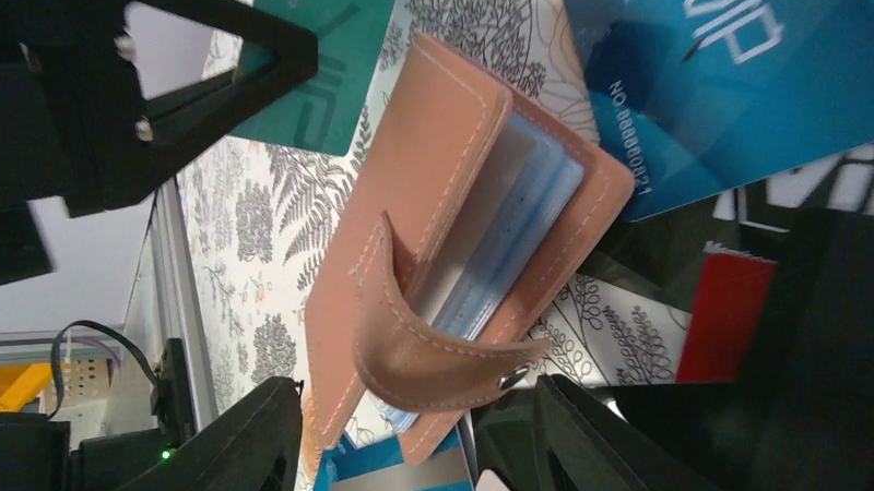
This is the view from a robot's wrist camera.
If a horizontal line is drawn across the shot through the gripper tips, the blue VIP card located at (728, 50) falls above it.
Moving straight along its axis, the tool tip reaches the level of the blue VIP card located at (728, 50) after 0.9 in.
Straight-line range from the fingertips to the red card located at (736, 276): 2.5 in.
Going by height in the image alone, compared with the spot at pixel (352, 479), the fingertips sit higher.
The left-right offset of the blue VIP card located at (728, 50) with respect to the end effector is 2.2 in to the right.
